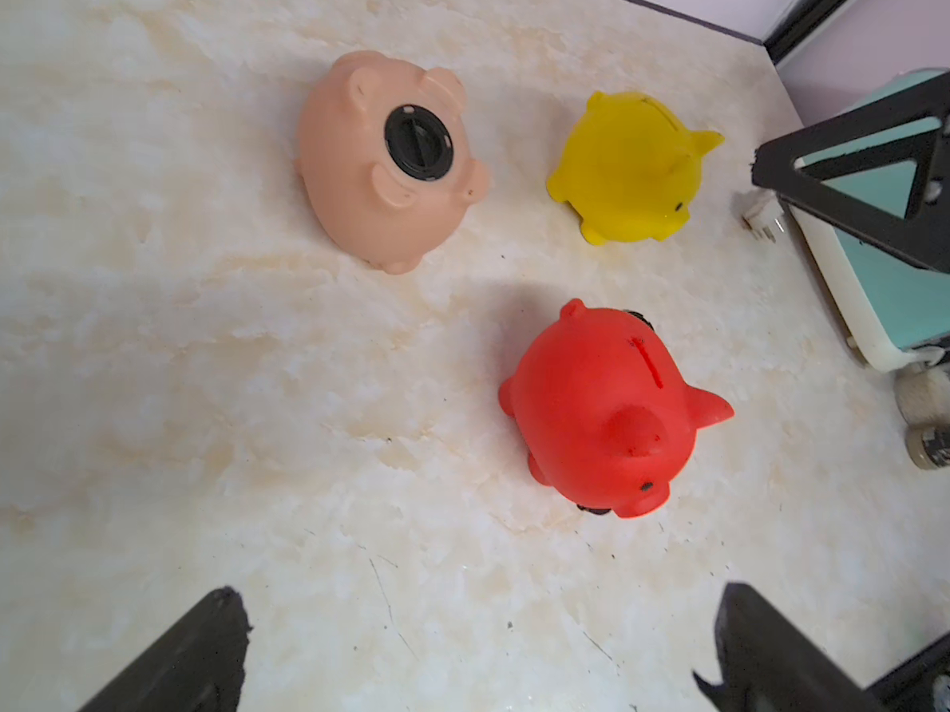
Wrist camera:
Question: Can you tell me the distance from the gripper's fingers to the red piggy bank at (599,401)? Reply in plain English.
Answer: Distance from the fingertips to the red piggy bank at (599,401): 21.2 centimeters.

